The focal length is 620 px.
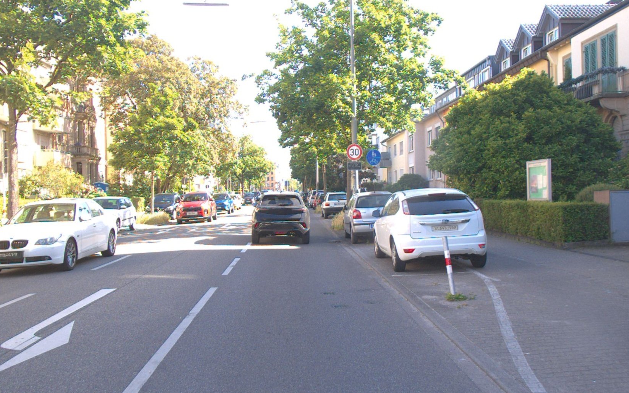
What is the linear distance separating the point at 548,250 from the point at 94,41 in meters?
13.9

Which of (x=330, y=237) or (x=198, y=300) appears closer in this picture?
(x=198, y=300)

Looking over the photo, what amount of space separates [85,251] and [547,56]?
84.8 feet

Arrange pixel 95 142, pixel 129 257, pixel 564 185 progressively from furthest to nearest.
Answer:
1. pixel 95 142
2. pixel 564 185
3. pixel 129 257

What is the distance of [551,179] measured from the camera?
19.6 m

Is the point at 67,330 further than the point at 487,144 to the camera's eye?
No

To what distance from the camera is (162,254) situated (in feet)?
51.6

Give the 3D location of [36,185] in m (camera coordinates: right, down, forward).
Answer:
(-18.18, -0.67, 40.61)

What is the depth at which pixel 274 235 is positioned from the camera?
18580mm

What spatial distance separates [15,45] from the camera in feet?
52.5

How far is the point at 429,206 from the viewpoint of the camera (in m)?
11.3

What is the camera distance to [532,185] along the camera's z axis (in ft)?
58.1

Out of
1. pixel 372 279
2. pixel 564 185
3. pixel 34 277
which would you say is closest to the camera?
pixel 372 279

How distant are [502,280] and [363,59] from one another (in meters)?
15.4

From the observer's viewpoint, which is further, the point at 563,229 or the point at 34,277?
the point at 563,229

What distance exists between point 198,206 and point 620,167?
21157mm

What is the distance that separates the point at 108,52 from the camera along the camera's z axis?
18010mm

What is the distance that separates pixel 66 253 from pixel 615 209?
1210cm

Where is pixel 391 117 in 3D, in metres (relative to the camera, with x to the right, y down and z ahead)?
(3.02, -2.95, 24.14)

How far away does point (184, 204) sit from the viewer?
33593mm

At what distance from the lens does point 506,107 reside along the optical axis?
794 inches

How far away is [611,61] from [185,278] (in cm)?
2042

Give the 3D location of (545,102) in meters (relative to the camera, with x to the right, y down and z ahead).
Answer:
(7.61, -2.95, 20.17)
